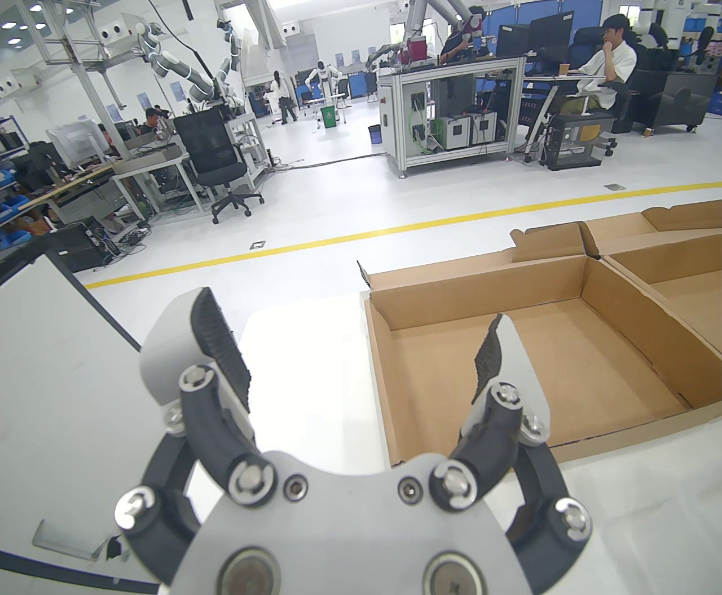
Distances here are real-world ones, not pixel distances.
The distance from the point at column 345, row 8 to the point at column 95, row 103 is 4.3 m.
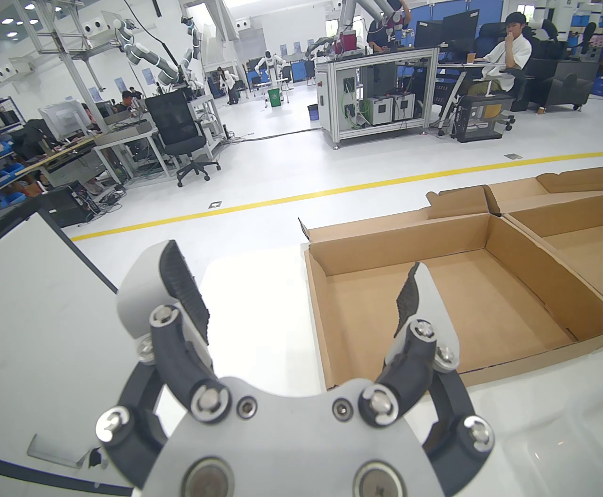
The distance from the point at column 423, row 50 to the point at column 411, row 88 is 0.5 m.
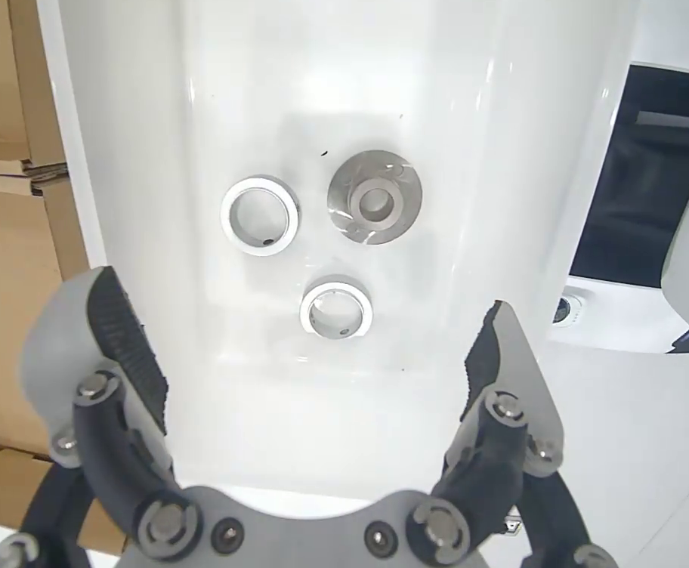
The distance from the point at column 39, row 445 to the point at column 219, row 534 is 0.4 m.
